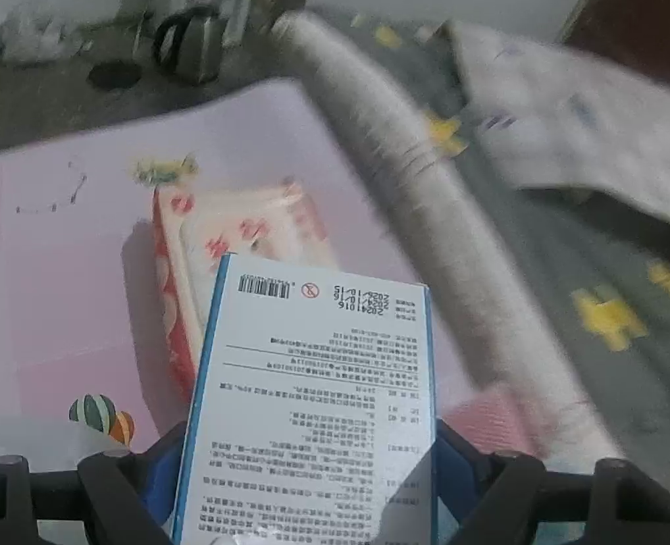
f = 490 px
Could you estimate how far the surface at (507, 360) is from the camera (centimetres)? That's 33.9 centimetres.
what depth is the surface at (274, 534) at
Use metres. The depth is 0.101 metres.
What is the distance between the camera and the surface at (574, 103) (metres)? Close to 0.542 metres.
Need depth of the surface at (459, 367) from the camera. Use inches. Estimated at 13.9 inches.
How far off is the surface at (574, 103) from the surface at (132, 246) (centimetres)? The distance is about 53.0 centimetres.
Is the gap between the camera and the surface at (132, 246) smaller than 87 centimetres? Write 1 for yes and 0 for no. 1
